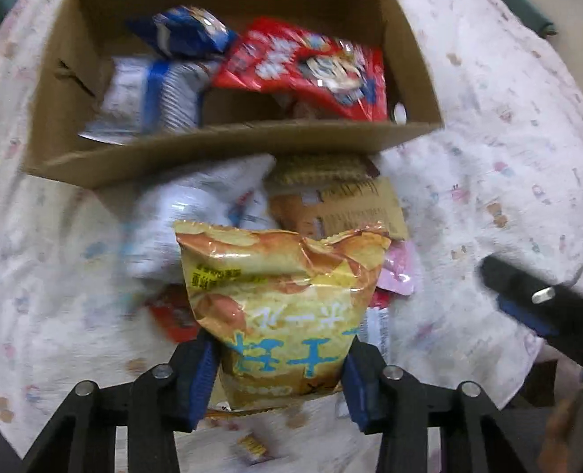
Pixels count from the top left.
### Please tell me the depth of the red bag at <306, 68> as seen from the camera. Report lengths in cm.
around 16.6 centimetres

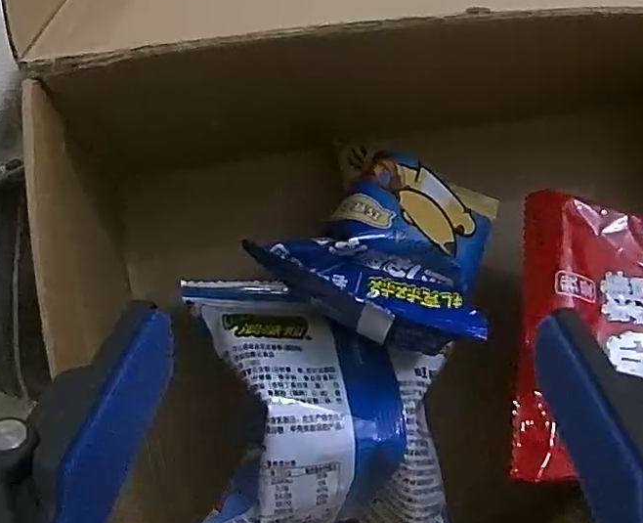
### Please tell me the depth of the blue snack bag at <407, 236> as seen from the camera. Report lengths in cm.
around 18.9 centimetres

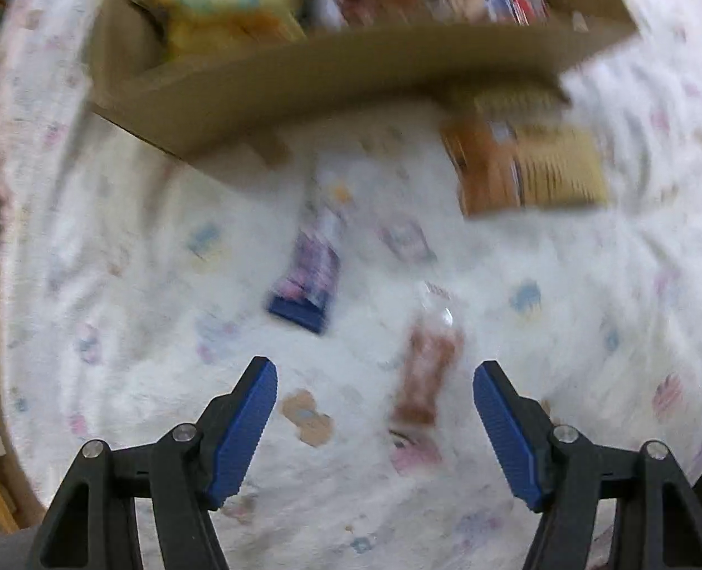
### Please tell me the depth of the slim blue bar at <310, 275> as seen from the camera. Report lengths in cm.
around 15.9 centimetres

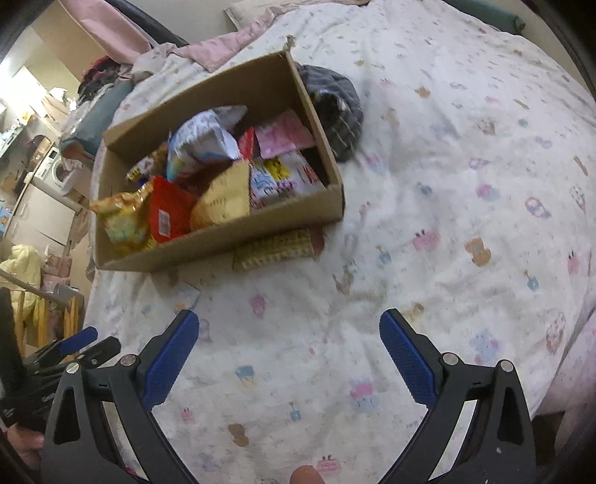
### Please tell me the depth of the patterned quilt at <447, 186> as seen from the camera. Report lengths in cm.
around 18.8 centimetres

